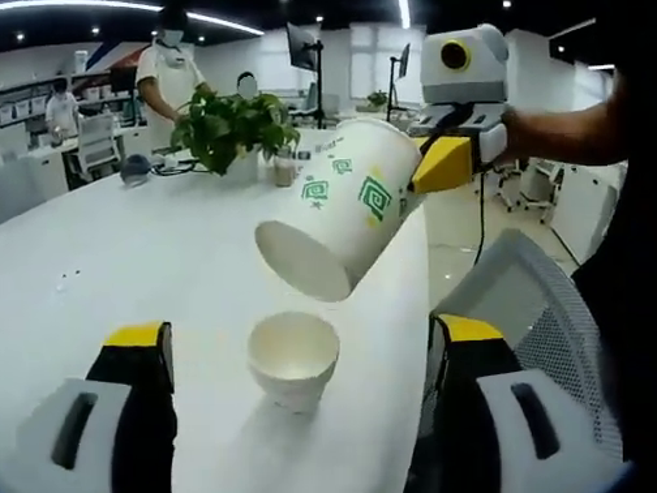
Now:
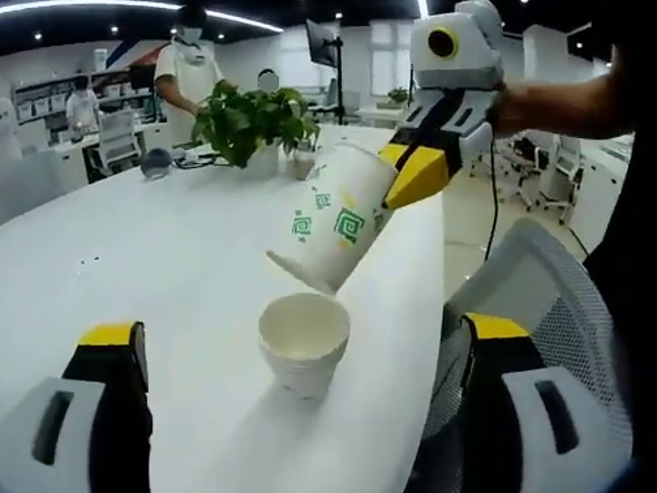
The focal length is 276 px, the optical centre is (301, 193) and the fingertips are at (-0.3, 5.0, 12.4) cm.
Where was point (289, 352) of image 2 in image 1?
[278, 372]
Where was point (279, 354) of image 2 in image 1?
[268, 373]
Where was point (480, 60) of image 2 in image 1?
[490, 73]
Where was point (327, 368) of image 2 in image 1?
[317, 387]
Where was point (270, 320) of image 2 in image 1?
[258, 339]
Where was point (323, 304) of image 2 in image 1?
[312, 323]
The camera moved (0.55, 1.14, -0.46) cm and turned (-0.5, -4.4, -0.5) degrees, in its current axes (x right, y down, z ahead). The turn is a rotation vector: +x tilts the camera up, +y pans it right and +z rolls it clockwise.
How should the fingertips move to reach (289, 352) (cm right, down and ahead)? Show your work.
Same point in image 1: (278, 372)
Lens distortion: too large to triangulate
Estimated depth ≈ 20.0 cm
Right of the camera ≈ -1.0 cm
Down from the camera ≈ 13.1 cm
From the fingertips = (right, down, depth) - fingertips = (-1.0, 13.1, 20.0) - (-0.3, 5.0, 12.4) = (-0.7, 8.1, 7.6) cm
Between the fingers? no
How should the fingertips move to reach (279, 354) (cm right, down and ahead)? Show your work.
Same point in image 1: (268, 373)
Lens distortion: too large to triangulate
Estimated depth ≈ 18.3 cm
Right of the camera ≈ -1.6 cm
Down from the camera ≈ 12.1 cm
From the fingertips = (right, down, depth) - fingertips = (-1.6, 12.1, 18.3) - (-0.3, 5.0, 12.4) = (-1.3, 7.1, 5.9) cm
Between the fingers? no
